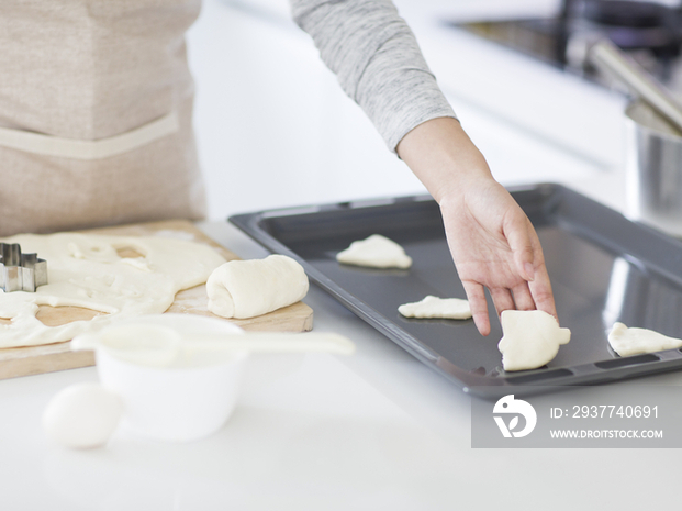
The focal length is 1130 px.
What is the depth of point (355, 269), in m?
1.03
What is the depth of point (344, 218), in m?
1.13
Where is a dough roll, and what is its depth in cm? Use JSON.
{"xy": [255, 287], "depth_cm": 88.7}
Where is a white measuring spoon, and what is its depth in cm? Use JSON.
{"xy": [177, 343], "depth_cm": 72.8}
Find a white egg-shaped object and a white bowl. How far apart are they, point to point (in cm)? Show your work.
White egg-shaped object: at (82, 415), depth ≈ 71.7 cm
White bowl: at (175, 384), depth ≈ 71.0 cm
Difference in the image plane ≈ 6.3 cm
Depth difference = 71.7 - 71.0 = 0.7 cm
Straight-line distance = sqrt(difference in the image plane^2 + depth difference^2) = sqrt(6.3^2 + 0.7^2) = 6.3 cm
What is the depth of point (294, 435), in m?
0.78
